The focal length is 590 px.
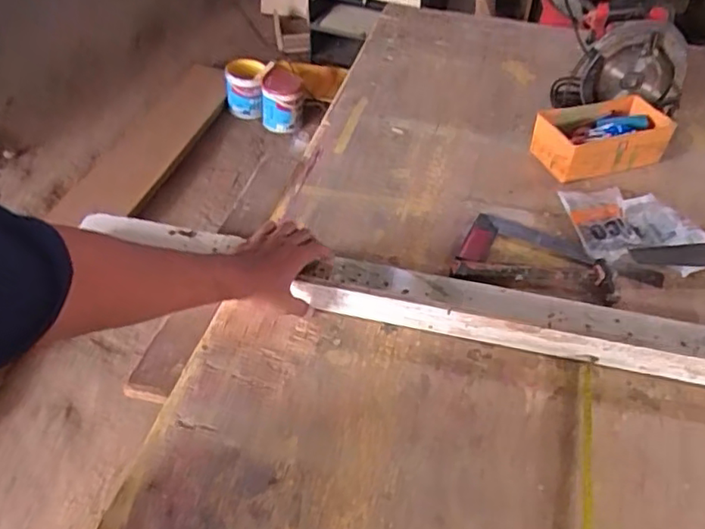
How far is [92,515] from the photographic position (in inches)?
59.46

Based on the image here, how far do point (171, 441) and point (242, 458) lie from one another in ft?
0.279

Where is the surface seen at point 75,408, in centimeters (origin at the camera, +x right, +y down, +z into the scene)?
(-80.1, 41.8, 177.5)

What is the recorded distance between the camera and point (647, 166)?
1.120m

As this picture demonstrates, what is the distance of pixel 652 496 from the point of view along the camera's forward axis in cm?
64.4

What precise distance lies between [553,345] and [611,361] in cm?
7.6

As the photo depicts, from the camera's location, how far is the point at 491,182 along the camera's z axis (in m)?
1.081

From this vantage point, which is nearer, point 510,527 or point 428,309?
point 510,527

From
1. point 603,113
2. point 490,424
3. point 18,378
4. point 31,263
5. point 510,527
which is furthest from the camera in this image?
point 18,378

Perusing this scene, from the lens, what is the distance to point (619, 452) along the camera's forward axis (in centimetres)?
67.8

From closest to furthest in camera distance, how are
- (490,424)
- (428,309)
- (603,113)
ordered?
(490,424), (428,309), (603,113)

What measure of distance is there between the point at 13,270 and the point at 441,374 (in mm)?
499

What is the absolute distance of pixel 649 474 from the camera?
660mm

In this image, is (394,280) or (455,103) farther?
(455,103)

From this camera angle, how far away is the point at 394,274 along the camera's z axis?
33.49 inches

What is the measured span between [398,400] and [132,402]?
1.270 meters

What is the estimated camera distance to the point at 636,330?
2.552ft

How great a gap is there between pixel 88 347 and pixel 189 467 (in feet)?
4.565

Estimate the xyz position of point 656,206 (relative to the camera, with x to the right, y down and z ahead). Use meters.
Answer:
(0.509, -0.097, 0.959)

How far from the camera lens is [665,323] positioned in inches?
31.30

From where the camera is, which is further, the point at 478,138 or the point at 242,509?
the point at 478,138

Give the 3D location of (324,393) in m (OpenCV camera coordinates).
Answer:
(-0.033, 0.157, 0.723)

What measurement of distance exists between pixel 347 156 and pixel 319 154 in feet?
0.170
